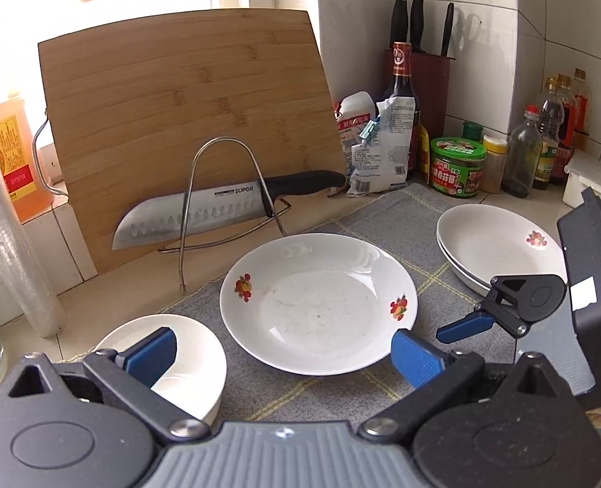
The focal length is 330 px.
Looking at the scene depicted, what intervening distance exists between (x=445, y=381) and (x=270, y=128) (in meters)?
0.366

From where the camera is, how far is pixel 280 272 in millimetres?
356

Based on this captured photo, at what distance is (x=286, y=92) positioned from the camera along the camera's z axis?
395 mm

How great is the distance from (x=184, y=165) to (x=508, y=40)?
594 millimetres

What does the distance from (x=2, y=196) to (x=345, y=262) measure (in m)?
0.367

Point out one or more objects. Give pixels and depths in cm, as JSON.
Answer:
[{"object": "bamboo cutting board", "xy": [186, 132], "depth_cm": 32.3}, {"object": "Supor knife", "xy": [208, 212], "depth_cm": 34.7}, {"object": "knife block", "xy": [421, 83], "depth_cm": 51.9}]

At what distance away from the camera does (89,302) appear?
33.1cm

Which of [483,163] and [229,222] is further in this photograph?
[483,163]

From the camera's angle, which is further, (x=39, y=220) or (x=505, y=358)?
(x=39, y=220)

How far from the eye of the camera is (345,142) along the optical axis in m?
0.527

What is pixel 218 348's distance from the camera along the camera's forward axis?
0.726 ft

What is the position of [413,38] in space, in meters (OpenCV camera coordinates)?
(0.231, -0.410, 0.539)

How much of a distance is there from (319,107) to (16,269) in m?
0.423

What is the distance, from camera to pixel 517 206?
506 millimetres

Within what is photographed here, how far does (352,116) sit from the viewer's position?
0.521 metres

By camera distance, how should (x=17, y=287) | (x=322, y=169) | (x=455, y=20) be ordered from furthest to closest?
(x=455, y=20) > (x=322, y=169) > (x=17, y=287)

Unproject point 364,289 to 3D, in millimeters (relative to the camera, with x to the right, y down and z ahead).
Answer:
(68, 47, 339)

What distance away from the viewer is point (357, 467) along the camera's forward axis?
48 millimetres
